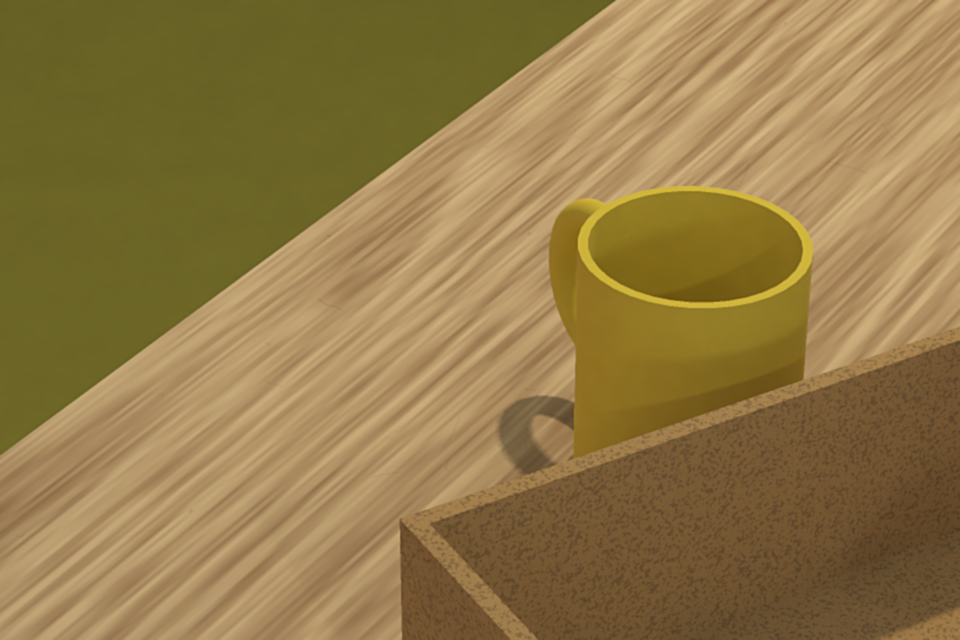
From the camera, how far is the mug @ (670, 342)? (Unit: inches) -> 32.3 inches.
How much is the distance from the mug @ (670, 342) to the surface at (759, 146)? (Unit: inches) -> 10.2 inches.
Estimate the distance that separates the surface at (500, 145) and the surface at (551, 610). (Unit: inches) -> 12.6 inches.
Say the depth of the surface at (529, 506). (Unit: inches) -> 29.7 inches.
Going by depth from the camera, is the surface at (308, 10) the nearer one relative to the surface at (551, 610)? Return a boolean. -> False
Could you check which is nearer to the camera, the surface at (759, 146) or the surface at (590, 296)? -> The surface at (590, 296).
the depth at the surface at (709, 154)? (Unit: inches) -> 41.6 inches.
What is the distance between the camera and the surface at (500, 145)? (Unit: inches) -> 41.9 inches.
